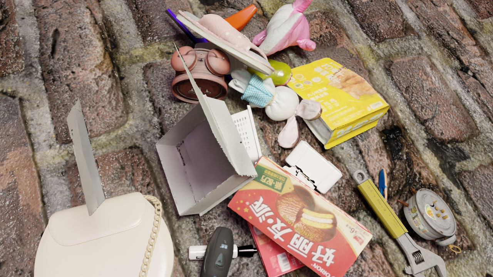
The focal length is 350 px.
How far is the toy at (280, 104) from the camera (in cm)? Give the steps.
Opposite edges: (231, 72), (318, 117)
Real size across the line of sight ≈ 21.7 cm
Size in the image = √((318 − 231)² + (117 − 72)²) = 98 px
Distance = focal length × real size ÷ size in the image = 350 × 21.7 ÷ 98 = 77.5 cm
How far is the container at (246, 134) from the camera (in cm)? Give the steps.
Opposite edges: (233, 114), (255, 164)
Real size across the line of sight ≈ 11.5 cm
Size in the image = √((255 − 233)² + (164 − 114)²) = 55 px
Distance = focal length × real size ÷ size in the image = 350 × 11.5 ÷ 55 = 73.2 cm
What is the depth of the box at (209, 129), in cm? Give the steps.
Opposite edges: (176, 47), (228, 196)
Real size across the line of sight ≈ 25.3 cm
Size in the image = √((228 − 176)² + (196 − 47)²) = 158 px
Distance = focal length × real size ÷ size in the image = 350 × 25.3 ÷ 158 = 56.0 cm
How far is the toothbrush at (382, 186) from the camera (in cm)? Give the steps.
Opposite edges: (382, 168), (386, 201)
Real size across the line of sight ≈ 7.1 cm
Size in the image = √((386 − 382)² + (201 − 168)²) = 33 px
Distance = focal length × real size ÷ size in the image = 350 × 7.1 ÷ 33 = 75.3 cm
